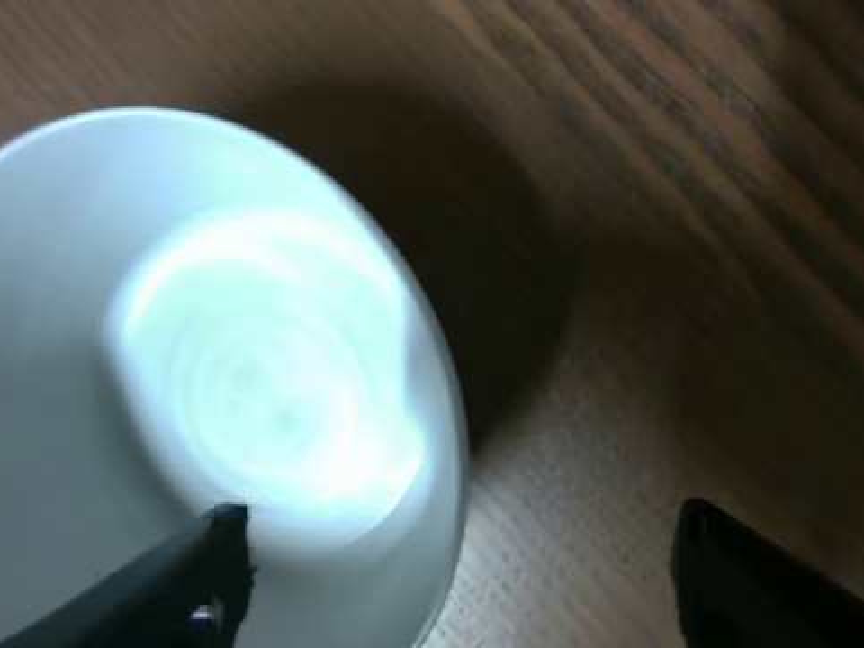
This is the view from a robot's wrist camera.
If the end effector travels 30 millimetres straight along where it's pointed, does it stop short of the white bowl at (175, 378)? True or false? True.
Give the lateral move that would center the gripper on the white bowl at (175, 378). 0.068 metres to the left.
